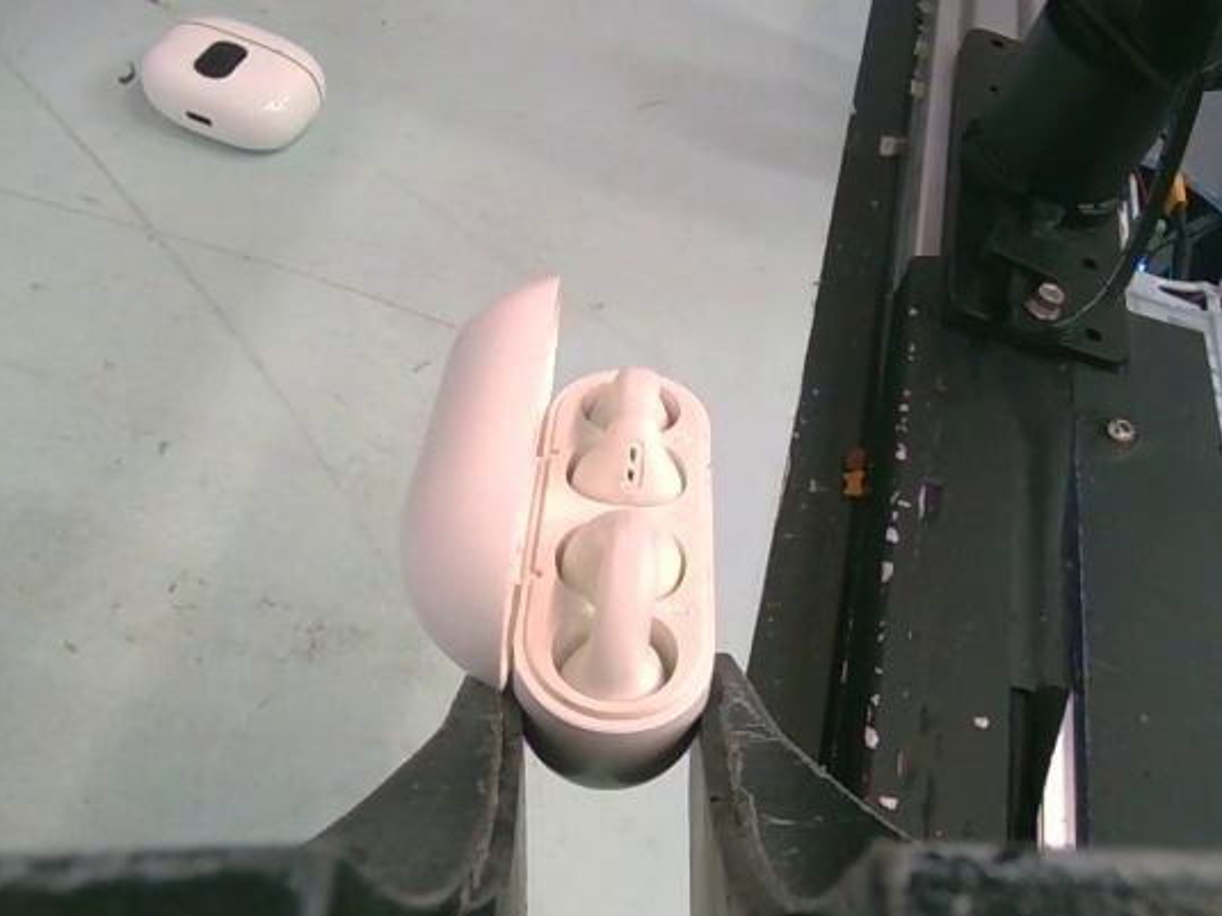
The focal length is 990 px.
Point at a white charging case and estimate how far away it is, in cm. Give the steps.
Pixel: (553, 572)
Endpoints: (400, 532), (711, 532)
Span in the image = 711 - 400 = 311 px
True span: about 4.0 cm
Distance = focal length * true span / span in the image = 990 * 4.0 / 311 = 12.7 cm
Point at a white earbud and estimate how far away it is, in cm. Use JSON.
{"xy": [613, 672], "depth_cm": 11.1}
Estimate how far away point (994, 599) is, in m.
0.288
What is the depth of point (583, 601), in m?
0.119
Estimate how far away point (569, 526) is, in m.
0.126
